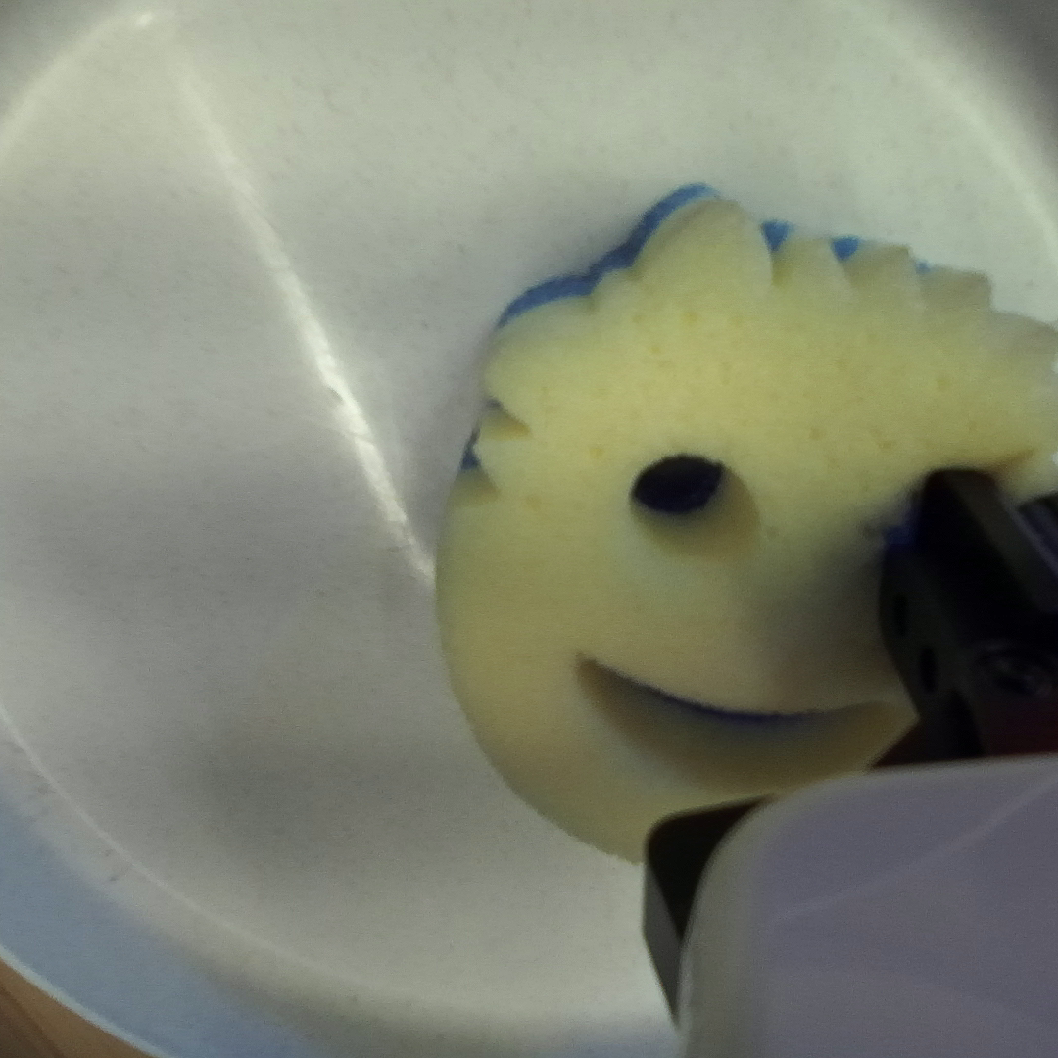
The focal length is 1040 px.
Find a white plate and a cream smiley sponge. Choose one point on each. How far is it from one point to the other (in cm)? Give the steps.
White plate: pixel (152, 229), depth ≈ 16.6 cm
Cream smiley sponge: pixel (740, 380), depth ≈ 14.0 cm
Difference in the image plane ≈ 9.4 cm
Depth difference = 16.6 - 14.0 = 2.6 cm
Distance = sqrt(difference in the image plane^2 + depth difference^2) = sqrt(9.4^2 + 2.6^2) = 9.8 cm
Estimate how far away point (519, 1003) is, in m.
0.234
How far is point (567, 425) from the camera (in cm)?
14.4
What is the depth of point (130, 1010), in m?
0.206
